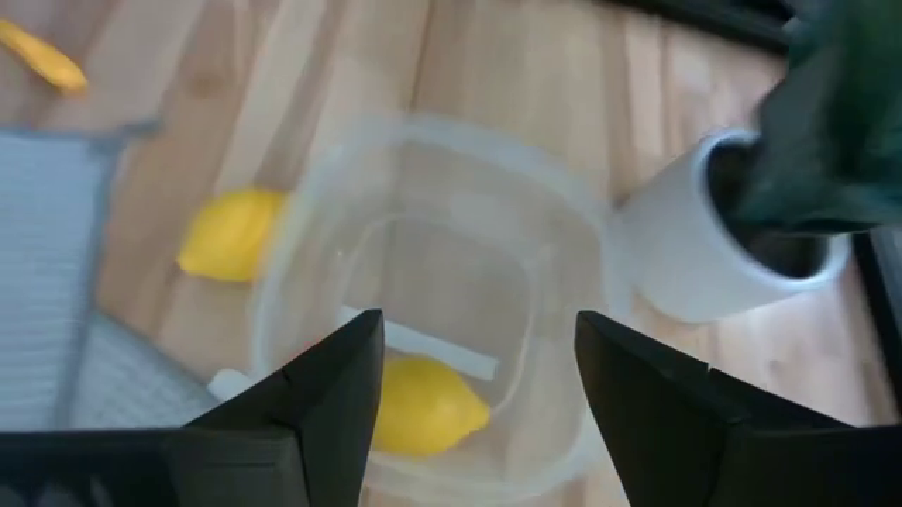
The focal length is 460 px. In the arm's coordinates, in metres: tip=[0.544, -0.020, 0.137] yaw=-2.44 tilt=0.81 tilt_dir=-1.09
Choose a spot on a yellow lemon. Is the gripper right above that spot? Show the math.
Yellow lemon: at (433, 410)
Going straight down, the gripper lands at: (424, 385)
Error right in the image ≈ 0.004 m
Error up in the image ≈ -0.010 m
Image right, in the arm's axes = (cos(yaw), sin(yaw)) = (cos(-2.44), sin(-2.44)) = (-0.764, -0.645)
Image up, in the arm's axes = (-sin(yaw), cos(yaw)) = (0.645, -0.764)
Move = error right × image right + error up × image up = 0.004 × (-0.764, -0.645) + (-0.010) × (0.645, -0.764) = (-0.010, 0.005) m
New position = tip + move = (0.544, -0.020) + (-0.010, 0.005) = (0.534, -0.015) m
Length of the move = √((-0.010)² + 0.005²) = 0.011 m
Lined up (within 0.02 m)? 0.011 < 0.02, so yes
